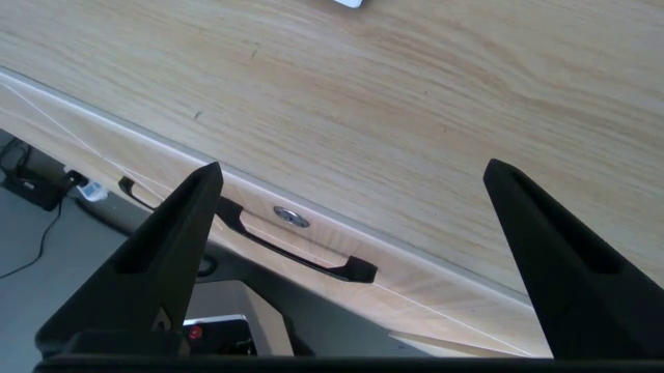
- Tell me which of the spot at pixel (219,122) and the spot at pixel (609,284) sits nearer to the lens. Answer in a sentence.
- Between the spot at pixel (609,284) and the spot at pixel (219,122), the nearer to the camera turns out to be the spot at pixel (609,284).
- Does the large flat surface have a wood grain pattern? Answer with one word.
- Yes
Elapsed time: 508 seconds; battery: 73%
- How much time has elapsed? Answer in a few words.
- 508 seconds
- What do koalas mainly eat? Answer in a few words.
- Eucalyptus leaves
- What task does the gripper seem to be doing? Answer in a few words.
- Possibly reaching to open a drawer
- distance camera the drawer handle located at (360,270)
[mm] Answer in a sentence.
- The distance between the lens and the drawer handle located at (360,270) is 239mm.
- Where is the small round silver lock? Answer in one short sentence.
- It is next to a black handle, below the edge of the tabletop.
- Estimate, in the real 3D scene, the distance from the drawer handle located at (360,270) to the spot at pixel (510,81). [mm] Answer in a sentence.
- The straight-line distance between the drawer handle located at (360,270) and the spot at pixel (510,81) is 155mm.
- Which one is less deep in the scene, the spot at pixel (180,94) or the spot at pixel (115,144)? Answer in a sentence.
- Of the spot at pixel (115,144) and the spot at pixel (180,94), the one nearer the lens is the spot at pixel (180,94).
